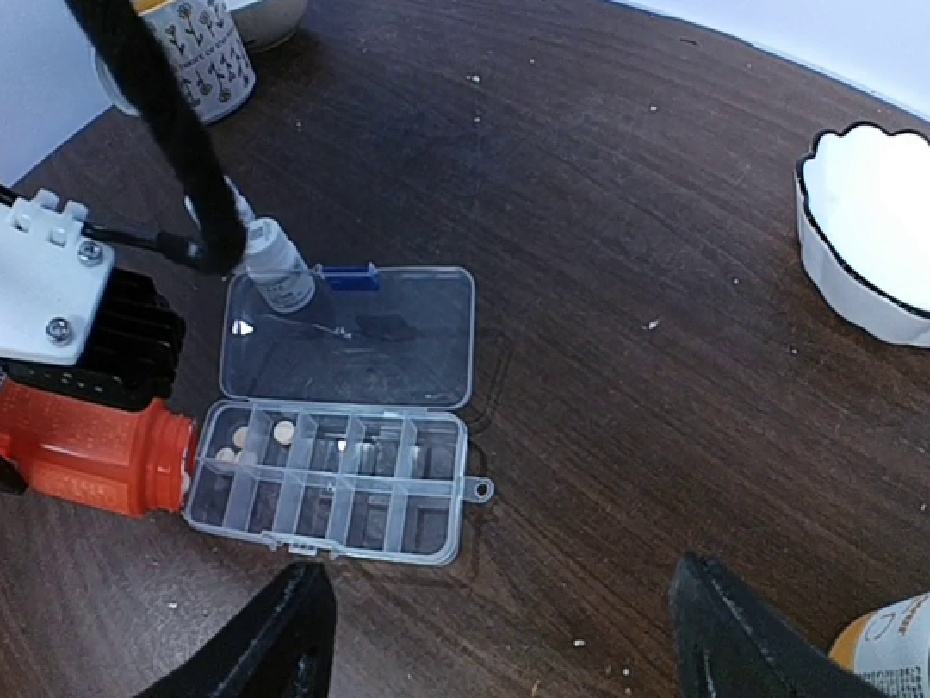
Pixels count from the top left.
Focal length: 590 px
### Of right or left, which half of the picture lacks the orange bottle @ (x=80, y=452)?
right

### With pixel columns counted from the left edge, is the centre column minus the white scalloped bowl @ (x=915, y=254)'s column negative or positive?
negative

### Should a rope on the orange bottle @ (x=80, y=452) be pulled leftwards to centre it in the frame?
no

